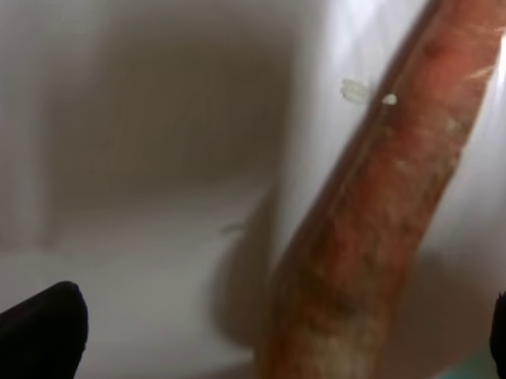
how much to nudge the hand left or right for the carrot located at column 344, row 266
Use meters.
0.012 m to the right
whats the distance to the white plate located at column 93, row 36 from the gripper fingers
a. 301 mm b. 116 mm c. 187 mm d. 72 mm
d
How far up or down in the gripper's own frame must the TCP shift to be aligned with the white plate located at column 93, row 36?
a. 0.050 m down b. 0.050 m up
b
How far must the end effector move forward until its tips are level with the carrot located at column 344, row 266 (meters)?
0.007 m
